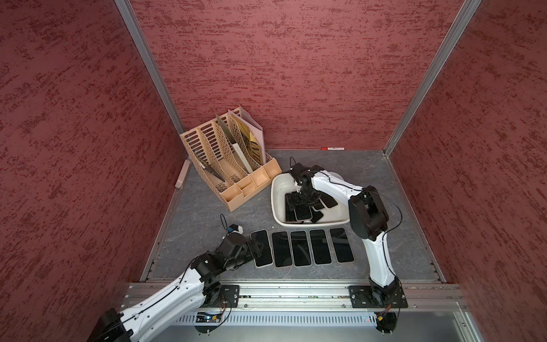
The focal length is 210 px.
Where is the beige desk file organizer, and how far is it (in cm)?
(224, 147), 107.4 cm
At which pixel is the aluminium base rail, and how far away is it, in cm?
(257, 304), 74.8 cm
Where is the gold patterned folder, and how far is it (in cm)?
(254, 140), 92.4 cm
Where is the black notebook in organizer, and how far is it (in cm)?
(208, 167), 112.5 cm
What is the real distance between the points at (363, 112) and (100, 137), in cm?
109.8
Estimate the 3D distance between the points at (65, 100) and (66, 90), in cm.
2.6
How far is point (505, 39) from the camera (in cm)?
62.2
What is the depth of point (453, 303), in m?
0.753
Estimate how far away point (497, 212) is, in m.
0.641
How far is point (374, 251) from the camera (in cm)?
60.0
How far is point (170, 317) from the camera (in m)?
0.544
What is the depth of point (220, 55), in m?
0.851
